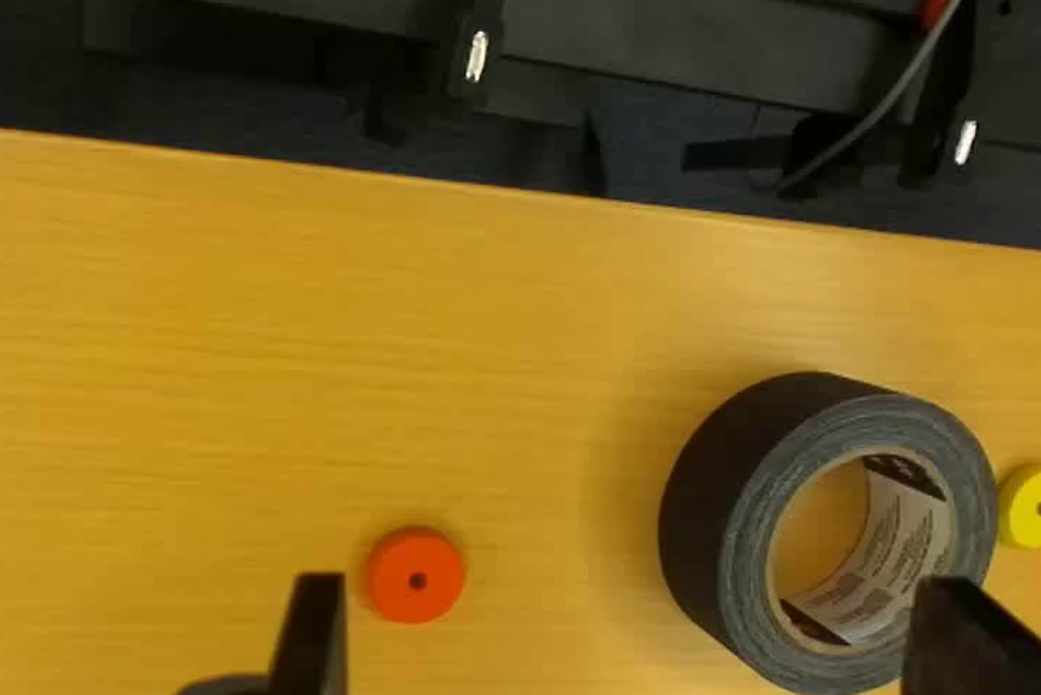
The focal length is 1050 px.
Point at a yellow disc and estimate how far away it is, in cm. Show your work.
Position in the image: (1035, 487)
Edges: (1037, 466), (1037, 546)
Size in pixels = 546 - 466 = 80 px
True size ≈ 3.7 cm
Depth = focal length · true size / size in pixels = 1050 · 3.7 / 80 = 48.6 cm
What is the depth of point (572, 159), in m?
1.375
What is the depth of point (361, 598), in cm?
39.7
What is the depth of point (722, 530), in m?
0.380
